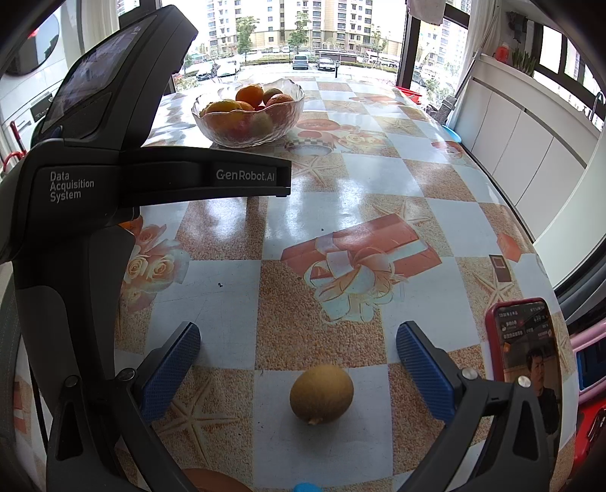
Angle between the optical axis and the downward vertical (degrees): 37
